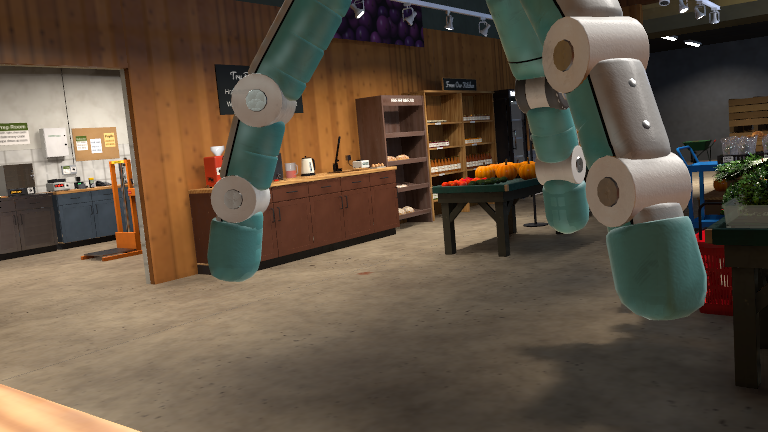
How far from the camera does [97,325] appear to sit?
5.231 m

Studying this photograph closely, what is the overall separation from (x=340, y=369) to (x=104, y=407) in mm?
1222

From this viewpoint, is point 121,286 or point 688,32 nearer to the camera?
point 121,286

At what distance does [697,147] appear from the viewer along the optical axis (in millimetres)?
17411

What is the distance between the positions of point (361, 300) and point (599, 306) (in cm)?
180.3

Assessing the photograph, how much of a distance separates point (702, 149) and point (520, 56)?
62.622 ft

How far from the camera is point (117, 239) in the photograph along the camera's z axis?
9.427 metres

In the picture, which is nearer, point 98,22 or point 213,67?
point 98,22

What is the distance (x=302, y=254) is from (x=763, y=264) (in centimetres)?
535.7

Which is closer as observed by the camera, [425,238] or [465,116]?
[425,238]

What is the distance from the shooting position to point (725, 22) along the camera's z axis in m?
12.918

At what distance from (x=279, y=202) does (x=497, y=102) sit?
5694 millimetres

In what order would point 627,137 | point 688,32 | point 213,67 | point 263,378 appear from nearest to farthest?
1. point 627,137
2. point 263,378
3. point 213,67
4. point 688,32

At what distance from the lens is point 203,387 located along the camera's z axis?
3.602 metres

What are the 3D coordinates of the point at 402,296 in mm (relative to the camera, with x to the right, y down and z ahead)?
(146, 636, 5324)

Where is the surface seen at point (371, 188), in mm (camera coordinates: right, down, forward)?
(-156, -344, 8434)

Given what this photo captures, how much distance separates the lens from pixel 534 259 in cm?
638.3

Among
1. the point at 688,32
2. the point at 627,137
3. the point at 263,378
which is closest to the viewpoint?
the point at 627,137

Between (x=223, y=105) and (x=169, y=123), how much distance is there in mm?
729

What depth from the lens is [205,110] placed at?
726.8 centimetres

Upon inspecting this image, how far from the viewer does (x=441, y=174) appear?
1023.7 centimetres

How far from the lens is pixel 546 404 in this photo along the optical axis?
9.818 feet

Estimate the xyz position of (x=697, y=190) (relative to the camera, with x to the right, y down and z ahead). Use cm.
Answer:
(517.7, -42.1, 1112.8)
